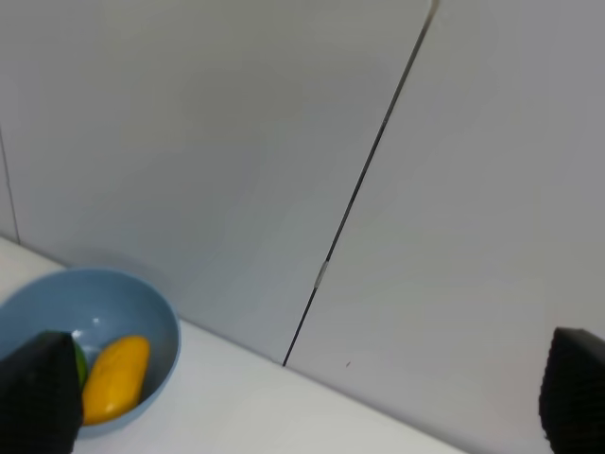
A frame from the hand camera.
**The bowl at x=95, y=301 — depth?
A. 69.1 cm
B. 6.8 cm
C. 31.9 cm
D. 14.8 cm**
A

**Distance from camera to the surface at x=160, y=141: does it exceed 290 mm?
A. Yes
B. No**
A

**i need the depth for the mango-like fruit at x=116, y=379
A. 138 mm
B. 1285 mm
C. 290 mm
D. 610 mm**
D

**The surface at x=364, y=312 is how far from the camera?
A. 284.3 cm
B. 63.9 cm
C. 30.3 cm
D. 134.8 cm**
B

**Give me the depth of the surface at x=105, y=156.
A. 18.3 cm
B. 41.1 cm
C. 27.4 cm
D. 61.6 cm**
D

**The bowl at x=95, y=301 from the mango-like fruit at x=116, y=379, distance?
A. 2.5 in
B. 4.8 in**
B

